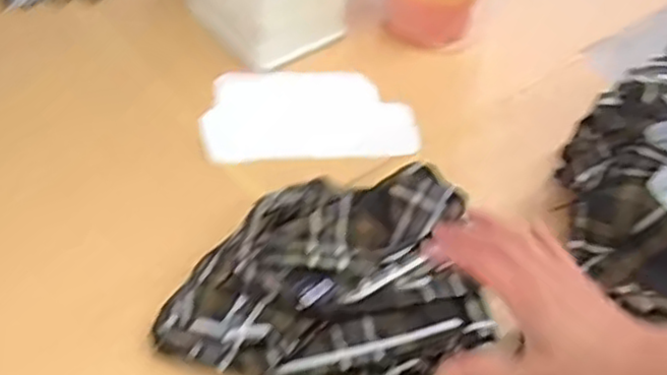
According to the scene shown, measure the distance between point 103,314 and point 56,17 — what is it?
435mm

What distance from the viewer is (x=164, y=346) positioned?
0.592 metres

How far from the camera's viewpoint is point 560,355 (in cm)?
42.5

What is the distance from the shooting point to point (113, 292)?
2.187 ft

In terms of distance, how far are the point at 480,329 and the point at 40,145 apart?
0.505 meters

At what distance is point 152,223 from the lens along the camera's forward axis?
2.377 ft

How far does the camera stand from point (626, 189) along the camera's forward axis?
26.73 inches

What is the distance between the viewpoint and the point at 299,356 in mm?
585

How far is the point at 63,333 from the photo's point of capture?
0.632 m

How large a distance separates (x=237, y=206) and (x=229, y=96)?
151mm

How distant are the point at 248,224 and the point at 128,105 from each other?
10.29 inches

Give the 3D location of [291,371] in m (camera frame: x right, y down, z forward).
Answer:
(-0.034, 0.149, 0.582)

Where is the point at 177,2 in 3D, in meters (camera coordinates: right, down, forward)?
(-0.202, -0.239, 0.923)

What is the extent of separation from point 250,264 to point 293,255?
0.039 meters

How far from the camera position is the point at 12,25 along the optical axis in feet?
2.888

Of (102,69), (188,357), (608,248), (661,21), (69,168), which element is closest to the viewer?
(188,357)

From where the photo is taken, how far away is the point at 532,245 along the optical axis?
493 mm

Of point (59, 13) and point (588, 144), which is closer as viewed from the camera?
point (588, 144)

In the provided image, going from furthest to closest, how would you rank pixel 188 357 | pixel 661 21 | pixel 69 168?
pixel 661 21 → pixel 69 168 → pixel 188 357

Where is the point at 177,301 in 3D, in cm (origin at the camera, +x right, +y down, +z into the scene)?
(-13.3, 9.7, 60.8)

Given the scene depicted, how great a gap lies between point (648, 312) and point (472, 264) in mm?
224

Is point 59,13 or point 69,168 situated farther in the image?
point 59,13

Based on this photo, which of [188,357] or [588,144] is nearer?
[188,357]
